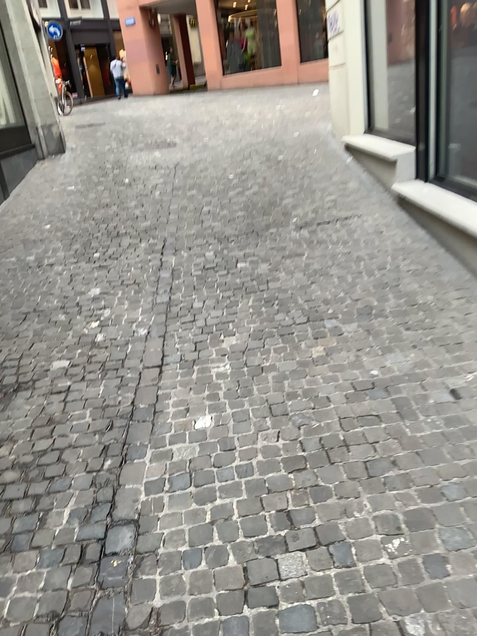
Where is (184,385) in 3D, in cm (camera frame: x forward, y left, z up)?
(297, 30, -42)

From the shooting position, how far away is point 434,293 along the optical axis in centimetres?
346

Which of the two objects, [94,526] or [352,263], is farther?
[352,263]

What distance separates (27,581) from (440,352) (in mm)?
2226

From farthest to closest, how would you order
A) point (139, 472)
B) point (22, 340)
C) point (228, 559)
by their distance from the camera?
1. point (22, 340)
2. point (139, 472)
3. point (228, 559)

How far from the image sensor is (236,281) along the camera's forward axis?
4.23 metres

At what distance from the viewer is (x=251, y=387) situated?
9.44ft

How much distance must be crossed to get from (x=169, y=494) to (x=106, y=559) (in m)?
0.36

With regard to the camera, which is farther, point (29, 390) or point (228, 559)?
point (29, 390)

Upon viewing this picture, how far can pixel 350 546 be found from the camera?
1852 mm

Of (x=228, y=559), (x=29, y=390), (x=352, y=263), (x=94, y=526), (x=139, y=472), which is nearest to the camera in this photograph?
(x=228, y=559)

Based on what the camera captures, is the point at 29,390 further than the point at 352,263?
No

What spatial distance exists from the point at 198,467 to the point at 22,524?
758 millimetres

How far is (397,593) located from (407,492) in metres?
0.46

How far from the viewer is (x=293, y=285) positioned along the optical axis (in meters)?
4.03

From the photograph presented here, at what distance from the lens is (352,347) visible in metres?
3.08

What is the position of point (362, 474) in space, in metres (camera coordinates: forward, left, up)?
(2.18, -0.52, -0.68)

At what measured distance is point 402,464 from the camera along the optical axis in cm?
218

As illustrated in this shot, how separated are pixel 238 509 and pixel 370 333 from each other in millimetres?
1527

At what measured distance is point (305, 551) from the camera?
1.86 m

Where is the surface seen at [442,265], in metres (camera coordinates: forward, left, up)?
(3.70, -1.44, 0.32)

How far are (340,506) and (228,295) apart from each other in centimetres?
218

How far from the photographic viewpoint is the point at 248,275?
4297 millimetres
